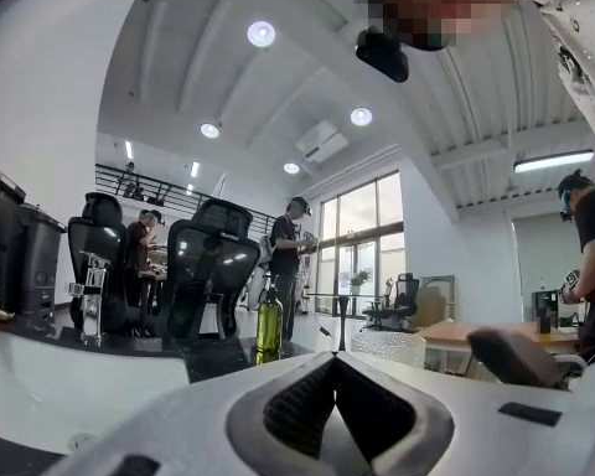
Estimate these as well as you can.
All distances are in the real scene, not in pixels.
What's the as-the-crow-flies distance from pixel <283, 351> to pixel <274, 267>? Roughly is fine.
1.4 m.
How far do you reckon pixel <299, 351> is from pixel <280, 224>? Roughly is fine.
1.5 m.
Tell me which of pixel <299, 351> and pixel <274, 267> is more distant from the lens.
Pixel <274, 267>.
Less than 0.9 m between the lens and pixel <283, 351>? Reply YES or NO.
YES.
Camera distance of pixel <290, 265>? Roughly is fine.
1.8 m.
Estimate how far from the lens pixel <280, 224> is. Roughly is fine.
1.9 m.
